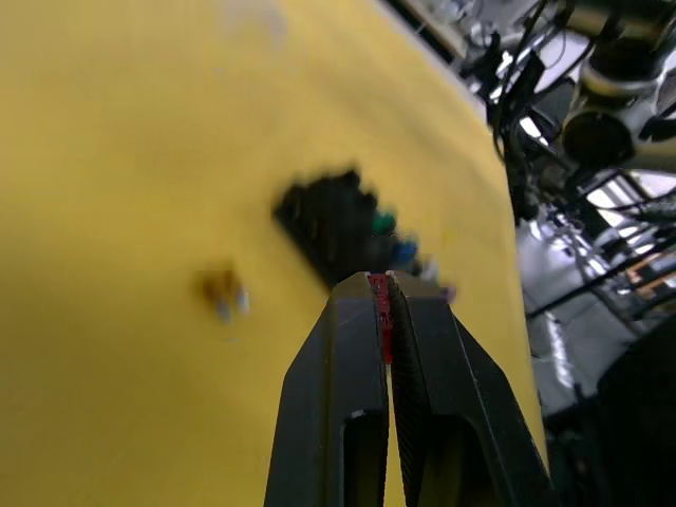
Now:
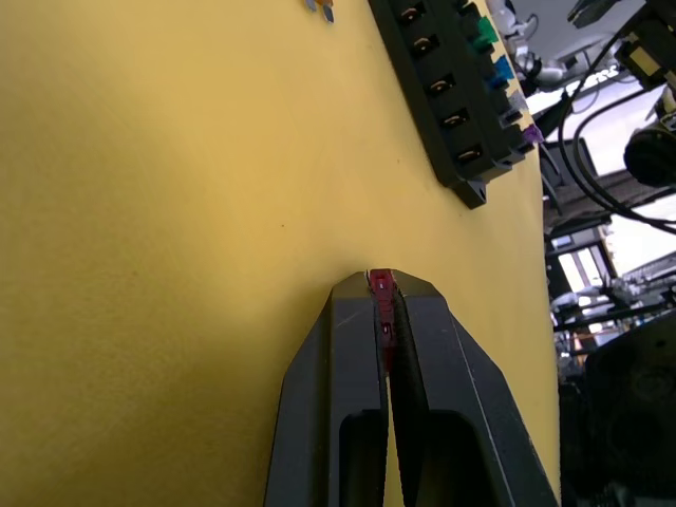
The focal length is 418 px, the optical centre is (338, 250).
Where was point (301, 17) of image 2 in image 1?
[214, 339]
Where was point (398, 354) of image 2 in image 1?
on the gripper
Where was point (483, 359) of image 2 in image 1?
on the gripper
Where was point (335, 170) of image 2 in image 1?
hidden
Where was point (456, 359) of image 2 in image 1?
on the gripper
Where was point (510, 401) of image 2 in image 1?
on the gripper
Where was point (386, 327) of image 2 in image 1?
on the gripper
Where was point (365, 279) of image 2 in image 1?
on the gripper
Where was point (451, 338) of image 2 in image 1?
on the gripper
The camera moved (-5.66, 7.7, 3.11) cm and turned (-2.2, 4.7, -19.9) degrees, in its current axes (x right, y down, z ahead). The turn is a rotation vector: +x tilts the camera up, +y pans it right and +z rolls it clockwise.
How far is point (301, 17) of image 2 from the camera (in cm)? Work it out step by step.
Match in image 1: (214, 339)
Lens distortion: small
Corrected for the turn = (214, 339) rotated by (2.2, -4.7, 19.9) degrees = (156, 271)
Shift in y = 271 - 17 = 254 px
Pixels from centre = 271 - 250 = 21 px
Depth = (focal length * move down - pixels from centre * move ahead) / shift = (418 * 7.7 - 21 * 3.11) / 254 = (3218.6 - 65.31) / 254 = 3153.29 / 254 = 12.4 cm
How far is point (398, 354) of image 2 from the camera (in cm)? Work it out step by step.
Match in image 1: it moves with the camera, so can't triangulate
Depth by eye ~ 7.5 cm
